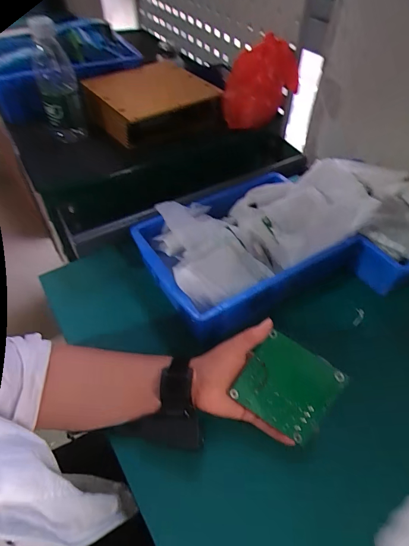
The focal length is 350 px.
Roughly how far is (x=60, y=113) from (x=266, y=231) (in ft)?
1.241

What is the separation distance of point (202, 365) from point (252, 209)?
9.86 inches

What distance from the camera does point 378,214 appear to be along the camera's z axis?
530 mm

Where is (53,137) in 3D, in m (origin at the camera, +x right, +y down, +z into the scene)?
(-0.263, -0.236, 0.609)

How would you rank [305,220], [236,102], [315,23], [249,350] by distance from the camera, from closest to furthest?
[249,350] → [305,220] → [236,102] → [315,23]

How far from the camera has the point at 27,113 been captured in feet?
1.958

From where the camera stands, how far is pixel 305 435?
1.212 ft

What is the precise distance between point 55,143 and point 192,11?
415 mm

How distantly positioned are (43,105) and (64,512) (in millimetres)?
556

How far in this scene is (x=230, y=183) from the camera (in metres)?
0.596

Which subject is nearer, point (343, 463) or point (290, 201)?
point (343, 463)

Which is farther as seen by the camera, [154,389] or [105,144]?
[105,144]

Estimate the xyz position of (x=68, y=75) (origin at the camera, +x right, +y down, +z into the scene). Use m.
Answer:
(-0.212, -0.308, 0.546)

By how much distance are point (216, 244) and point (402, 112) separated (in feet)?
1.395

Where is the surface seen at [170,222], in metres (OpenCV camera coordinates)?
(-0.047, -0.070, 0.484)

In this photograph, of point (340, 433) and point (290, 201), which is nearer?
point (340, 433)

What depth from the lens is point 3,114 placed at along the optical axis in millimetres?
638

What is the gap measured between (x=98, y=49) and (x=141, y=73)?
0.322 feet

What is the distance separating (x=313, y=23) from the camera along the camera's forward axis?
30.78 inches

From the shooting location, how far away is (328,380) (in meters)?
0.364

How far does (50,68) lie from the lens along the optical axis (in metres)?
0.530

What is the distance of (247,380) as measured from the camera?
15.01 inches

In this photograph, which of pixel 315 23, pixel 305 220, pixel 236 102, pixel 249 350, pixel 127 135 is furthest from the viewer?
pixel 315 23
